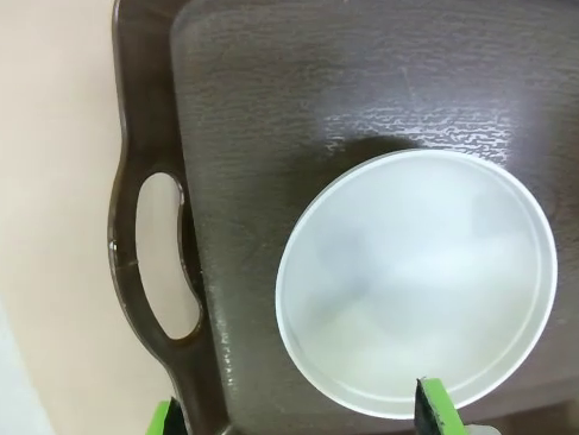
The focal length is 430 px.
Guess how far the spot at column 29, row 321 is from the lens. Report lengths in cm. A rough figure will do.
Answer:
About 22cm from the camera.
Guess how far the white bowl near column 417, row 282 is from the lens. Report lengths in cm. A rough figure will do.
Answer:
About 21cm from the camera.
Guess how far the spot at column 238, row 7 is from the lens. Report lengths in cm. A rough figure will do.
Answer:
About 18cm from the camera.
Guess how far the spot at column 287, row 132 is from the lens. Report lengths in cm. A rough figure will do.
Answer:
About 20cm from the camera.
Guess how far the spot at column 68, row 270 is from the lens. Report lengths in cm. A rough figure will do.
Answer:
About 21cm from the camera.
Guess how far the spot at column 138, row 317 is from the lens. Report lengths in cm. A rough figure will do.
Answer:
About 19cm from the camera.
